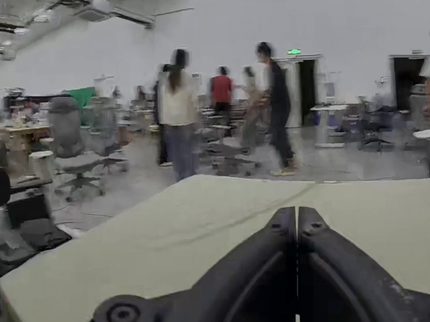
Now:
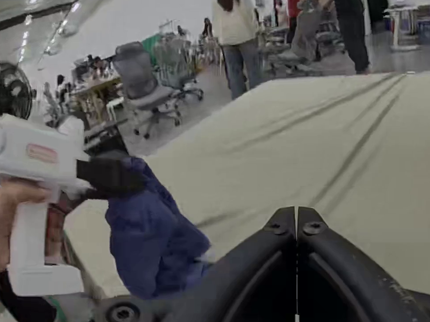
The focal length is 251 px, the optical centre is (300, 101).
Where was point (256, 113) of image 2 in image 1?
[186, 213]
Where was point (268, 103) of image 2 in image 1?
[197, 204]
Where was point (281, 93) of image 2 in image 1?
[210, 194]
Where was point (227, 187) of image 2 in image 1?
[165, 292]
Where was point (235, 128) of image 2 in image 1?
[166, 228]
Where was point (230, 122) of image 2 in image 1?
[160, 220]
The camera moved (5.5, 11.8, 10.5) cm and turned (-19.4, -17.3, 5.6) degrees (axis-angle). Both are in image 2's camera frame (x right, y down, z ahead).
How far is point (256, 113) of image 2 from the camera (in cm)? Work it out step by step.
Same point in image 1: (186, 213)
Lens distortion: too large to triangulate
Estimated depth ≈ 118.9 cm
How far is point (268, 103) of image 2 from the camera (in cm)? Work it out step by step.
Same point in image 1: (197, 204)
Lens distortion: too large to triangulate
Estimated depth ≈ 127.6 cm
